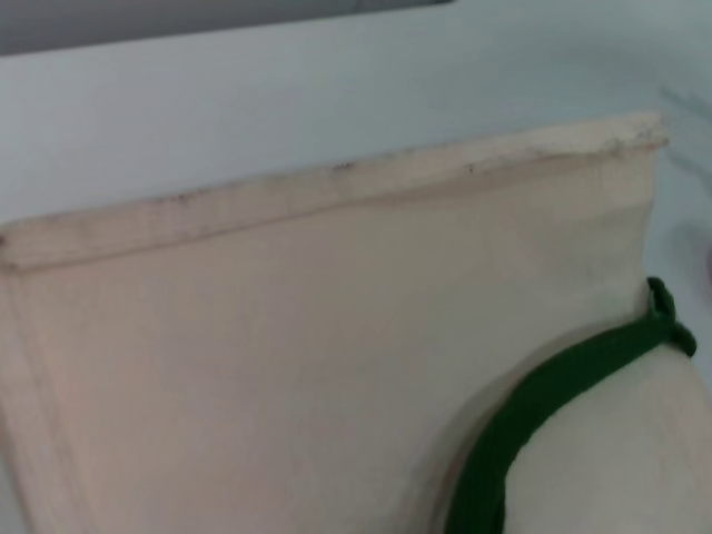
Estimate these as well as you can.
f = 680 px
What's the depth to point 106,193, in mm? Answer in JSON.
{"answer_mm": 244}

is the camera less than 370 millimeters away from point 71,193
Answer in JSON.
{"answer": true}

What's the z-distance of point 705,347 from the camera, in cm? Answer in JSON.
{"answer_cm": 34.3}

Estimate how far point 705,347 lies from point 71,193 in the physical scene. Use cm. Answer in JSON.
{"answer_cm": 30.2}

